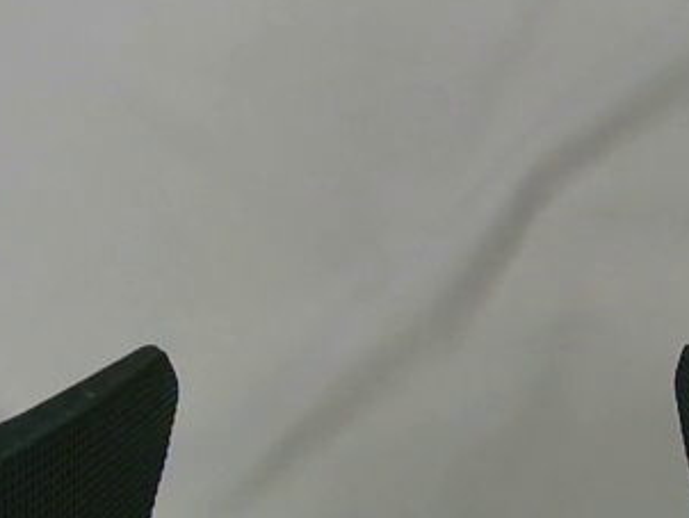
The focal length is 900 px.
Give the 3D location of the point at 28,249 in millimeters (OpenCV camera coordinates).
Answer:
(-131, -4, 392)

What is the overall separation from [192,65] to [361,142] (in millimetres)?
81

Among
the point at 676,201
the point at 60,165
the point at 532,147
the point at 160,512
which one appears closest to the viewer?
the point at 676,201

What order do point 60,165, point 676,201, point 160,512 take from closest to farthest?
point 676,201 → point 160,512 → point 60,165

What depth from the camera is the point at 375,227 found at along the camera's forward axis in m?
0.333

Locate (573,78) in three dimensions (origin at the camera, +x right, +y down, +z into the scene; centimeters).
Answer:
(8.1, -6.3, 30.7)

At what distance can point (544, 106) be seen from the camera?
1.019ft

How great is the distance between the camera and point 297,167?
346mm

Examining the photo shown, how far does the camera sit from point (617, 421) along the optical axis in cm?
29.5

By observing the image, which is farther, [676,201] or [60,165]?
[60,165]

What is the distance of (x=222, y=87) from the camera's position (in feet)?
1.183

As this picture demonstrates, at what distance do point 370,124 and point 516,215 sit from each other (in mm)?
66

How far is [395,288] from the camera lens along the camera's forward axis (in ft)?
1.077

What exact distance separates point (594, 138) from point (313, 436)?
149mm

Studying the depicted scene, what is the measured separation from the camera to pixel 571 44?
308mm

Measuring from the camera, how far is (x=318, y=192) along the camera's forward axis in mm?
342

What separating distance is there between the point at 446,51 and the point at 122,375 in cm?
22.2

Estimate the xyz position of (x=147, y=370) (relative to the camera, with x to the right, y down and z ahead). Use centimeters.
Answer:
(-3.0, 1.7, 14.3)

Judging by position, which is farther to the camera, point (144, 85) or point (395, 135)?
point (144, 85)

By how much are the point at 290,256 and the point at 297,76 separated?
69mm

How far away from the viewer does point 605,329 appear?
298 mm

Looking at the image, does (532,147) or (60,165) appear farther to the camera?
(60,165)

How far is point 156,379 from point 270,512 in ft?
0.685
